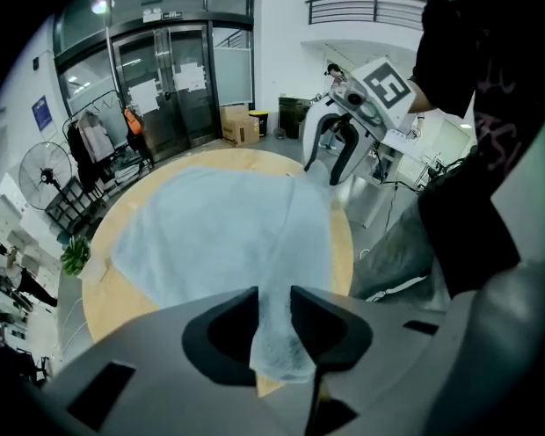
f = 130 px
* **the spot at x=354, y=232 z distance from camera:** 108.3 centimetres
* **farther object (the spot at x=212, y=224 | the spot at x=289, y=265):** The spot at x=212, y=224
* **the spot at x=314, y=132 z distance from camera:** 16.3 centimetres
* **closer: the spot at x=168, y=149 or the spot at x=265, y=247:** The spot at x=265, y=247
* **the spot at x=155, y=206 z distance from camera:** 23.3 centimetres
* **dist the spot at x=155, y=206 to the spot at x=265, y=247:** 26.9 centimetres
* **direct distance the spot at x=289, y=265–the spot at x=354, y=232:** 119.6 centimetres
